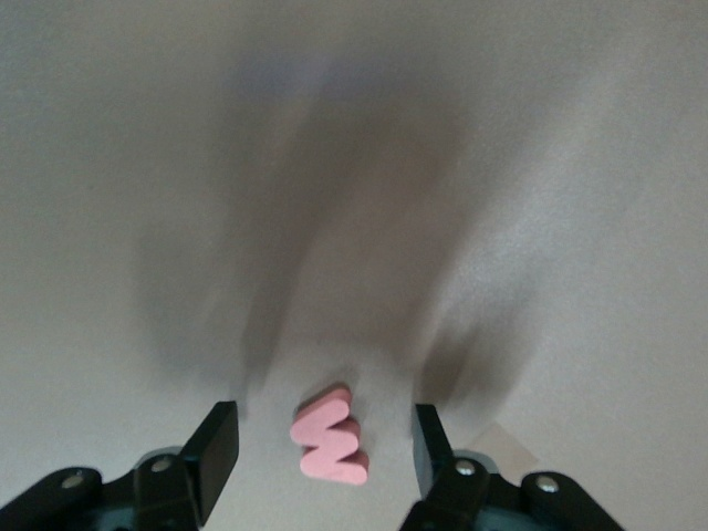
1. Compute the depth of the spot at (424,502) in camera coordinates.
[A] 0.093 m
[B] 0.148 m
A
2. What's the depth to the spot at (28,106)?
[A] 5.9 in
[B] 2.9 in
A
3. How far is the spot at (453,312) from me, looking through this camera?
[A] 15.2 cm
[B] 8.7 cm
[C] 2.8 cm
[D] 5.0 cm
A
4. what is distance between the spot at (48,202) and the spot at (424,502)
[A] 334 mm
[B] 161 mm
B
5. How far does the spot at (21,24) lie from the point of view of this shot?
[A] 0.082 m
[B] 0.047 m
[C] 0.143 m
C
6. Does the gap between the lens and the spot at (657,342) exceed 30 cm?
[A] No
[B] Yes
A
